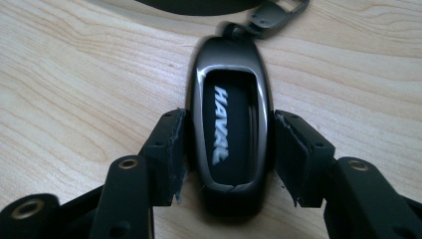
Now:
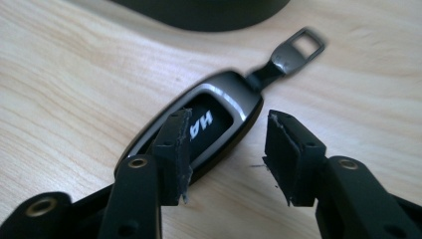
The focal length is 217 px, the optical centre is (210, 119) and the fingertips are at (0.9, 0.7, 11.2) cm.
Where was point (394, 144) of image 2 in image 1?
[419, 134]
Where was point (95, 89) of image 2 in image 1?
[80, 77]
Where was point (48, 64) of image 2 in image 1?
[31, 51]
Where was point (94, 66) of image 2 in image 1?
[80, 53]
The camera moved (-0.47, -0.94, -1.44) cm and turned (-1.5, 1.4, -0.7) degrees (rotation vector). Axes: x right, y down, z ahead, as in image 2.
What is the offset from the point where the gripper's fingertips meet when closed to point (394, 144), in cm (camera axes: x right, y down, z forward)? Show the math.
Same point in image 1: (419, 134)
Lens distortion: small
Without the rotation = (419, 134) rotated by (1.5, -1.4, 0.7) degrees = (409, 130)
Disparity in x = 409 - 394 = 15 px
Pixels from centre = 409 - 210 = 199 px
Depth = (focal length * move right - pixels from centre * move ahead) / disparity = (217 * (-0.47) - 199 * (-1.44)) / 15 = (-101.99 - (-286.56)) / 15 = 184.57 / 15 = 12.3 cm
Right of the camera = (x - centre x) * depth / focal length = (394 - 210) * 12.3 / 217 = 10.4 cm
Down from the camera = (y - centre y) * depth / focal length = (144 - 119) * 12.3 / 217 = 1.4 cm
From the fingertips = (right, down, depth) - fingertips = (10.4, 1.4, 12.3) - (0.9, 0.7, 11.2) = (9.5, 0.7, 1.1) cm
Would closing now pinch that exact spot? no
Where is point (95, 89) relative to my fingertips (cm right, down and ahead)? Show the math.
Same point in image 1: (80, 77)
Lens distortion: small
Without the rotation = (80, 77) rotated by (1.5, -1.4, 0.7) degrees = (73, 69)
Disparity in x = 73 - 95 = -22 px
Pixels from centre = 73 - 210 = -137 px
Depth = (focal length * move right - pixels from centre * move ahead) / disparity = (217 * (-0.47) - (-137) * (-1.44)) / (-22) = (-101.99 - 197.28) / (-22) = -299.27 / (-22) = 13.6 cm
Right of the camera = (x - centre x) * depth / focal length = (95 - 210) * 13.6 / 217 = -7.2 cm
Down from the camera = (y - centre y) * depth / focal length = (89 - 119) * 13.6 / 217 = -1.9 cm
From the fingertips = (right, down, depth) - fingertips = (-7.2, -1.9, 13.6) - (0.9, 0.7, 11.2) = (-8.1, -2.6, 2.4) cm
Would closing now pinch that exact spot? no
